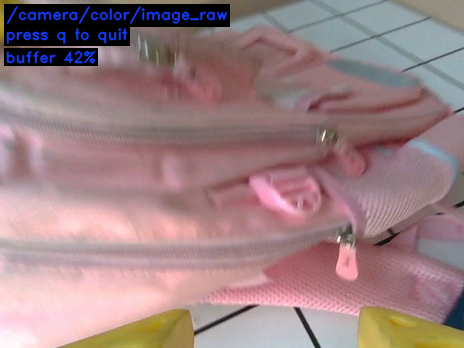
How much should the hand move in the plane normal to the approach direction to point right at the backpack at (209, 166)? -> 3.1cm to the left and 1.5cm up
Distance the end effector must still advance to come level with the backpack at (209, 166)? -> 8.9cm
